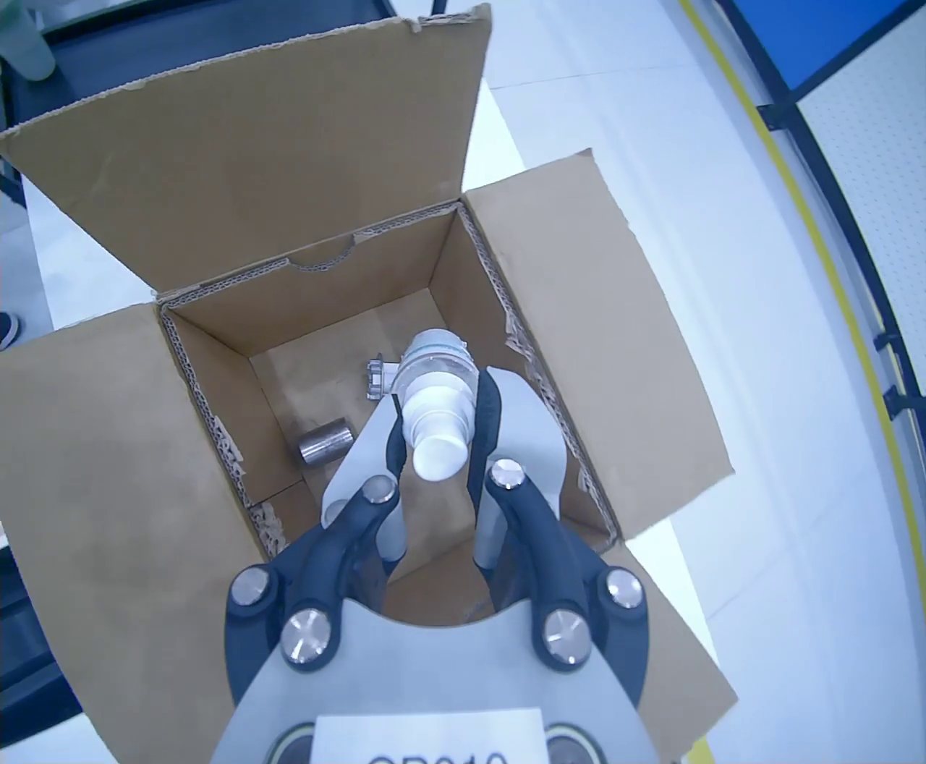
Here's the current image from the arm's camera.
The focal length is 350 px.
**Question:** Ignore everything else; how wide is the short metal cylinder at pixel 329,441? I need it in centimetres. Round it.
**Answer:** 3

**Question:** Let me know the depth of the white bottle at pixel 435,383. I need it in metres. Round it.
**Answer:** 0.12

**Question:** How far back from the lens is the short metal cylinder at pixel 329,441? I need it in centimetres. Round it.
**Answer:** 34

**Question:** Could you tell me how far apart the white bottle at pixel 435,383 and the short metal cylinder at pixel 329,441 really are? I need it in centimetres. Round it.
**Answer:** 26

